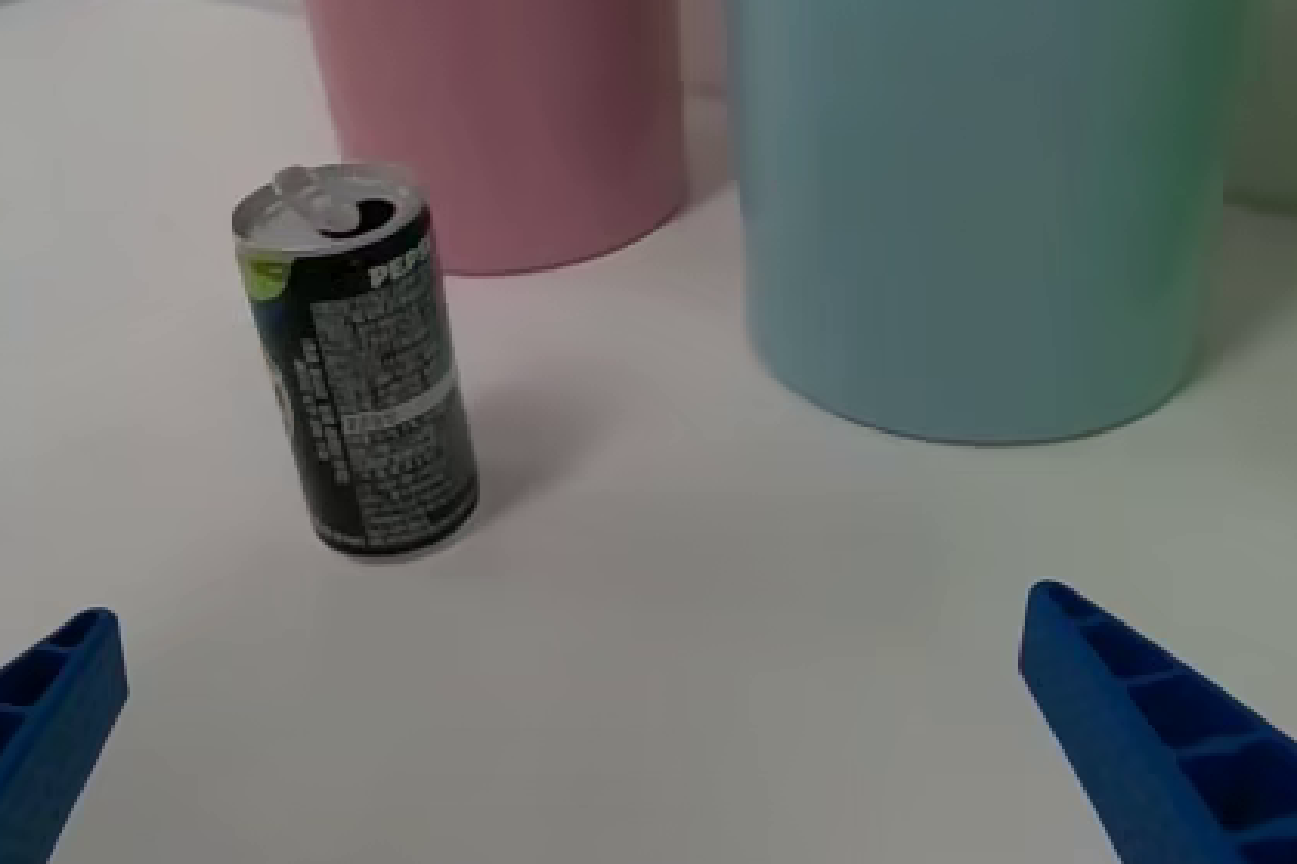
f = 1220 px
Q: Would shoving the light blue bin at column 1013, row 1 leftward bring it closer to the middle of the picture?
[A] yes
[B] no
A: [A]
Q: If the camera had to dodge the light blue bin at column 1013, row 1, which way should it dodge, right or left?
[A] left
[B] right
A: [A]
